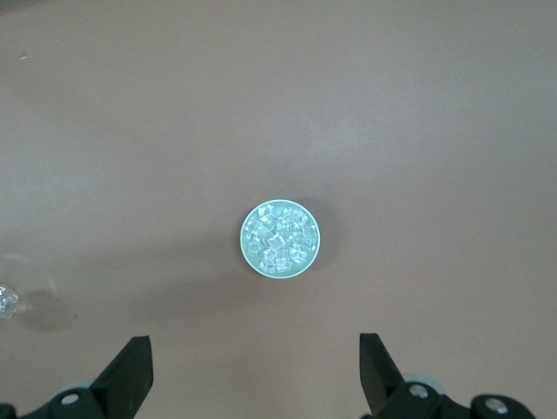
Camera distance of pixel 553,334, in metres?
Around 0.644 metres.

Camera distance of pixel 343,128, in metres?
Around 0.623 metres.

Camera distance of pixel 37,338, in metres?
Around 0.678 metres.

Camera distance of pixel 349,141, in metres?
Around 0.624 metres.

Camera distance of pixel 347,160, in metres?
Around 0.628 metres.

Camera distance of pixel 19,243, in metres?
Around 0.661 metres.

